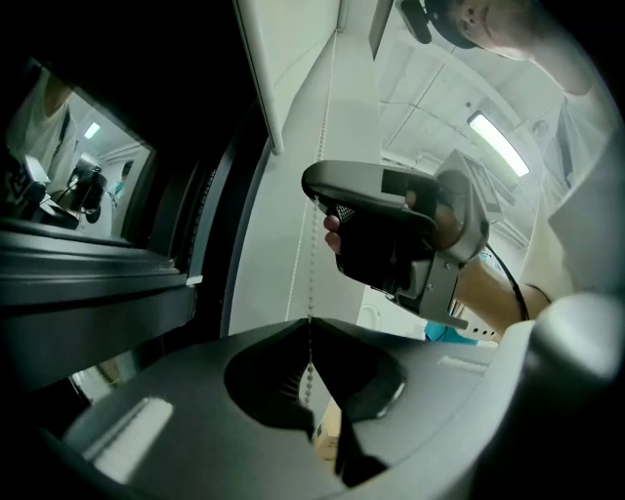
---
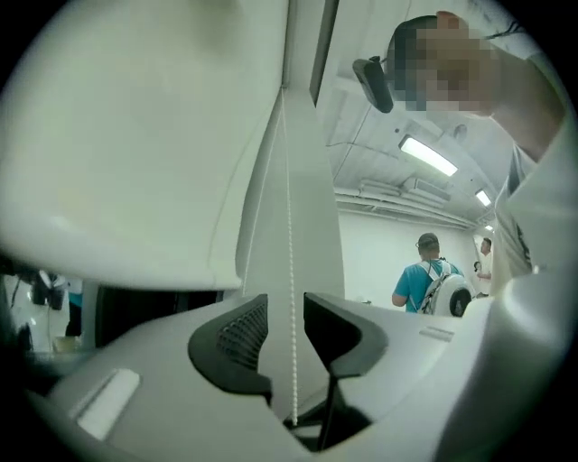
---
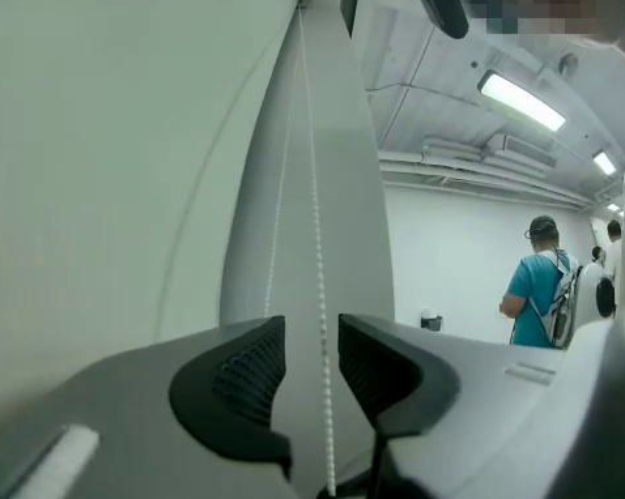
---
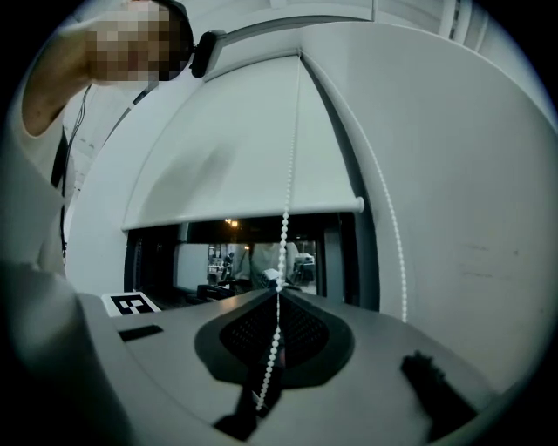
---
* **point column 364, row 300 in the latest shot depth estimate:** 16.2 cm
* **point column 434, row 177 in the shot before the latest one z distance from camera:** 197.2 cm
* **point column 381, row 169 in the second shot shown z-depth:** 174.6 cm
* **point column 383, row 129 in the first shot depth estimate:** 145.4 cm
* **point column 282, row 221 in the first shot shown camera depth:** 25.4 cm
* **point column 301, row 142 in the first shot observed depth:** 26.9 cm
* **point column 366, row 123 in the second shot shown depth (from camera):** 118.6 cm
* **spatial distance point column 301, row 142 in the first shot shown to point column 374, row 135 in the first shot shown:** 16.8 cm
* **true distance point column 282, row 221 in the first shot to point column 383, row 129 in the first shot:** 212.8 cm
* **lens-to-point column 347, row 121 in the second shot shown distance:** 121.8 cm
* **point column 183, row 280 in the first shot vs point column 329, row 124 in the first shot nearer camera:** Point column 183, row 280 in the first shot
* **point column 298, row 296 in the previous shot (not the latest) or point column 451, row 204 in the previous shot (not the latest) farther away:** Point column 451, row 204 in the previous shot (not the latest)
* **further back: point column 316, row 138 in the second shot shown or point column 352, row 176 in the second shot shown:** Point column 352, row 176 in the second shot shown
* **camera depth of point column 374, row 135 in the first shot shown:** 27.2 cm
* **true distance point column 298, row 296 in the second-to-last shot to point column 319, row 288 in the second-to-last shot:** 2.8 cm
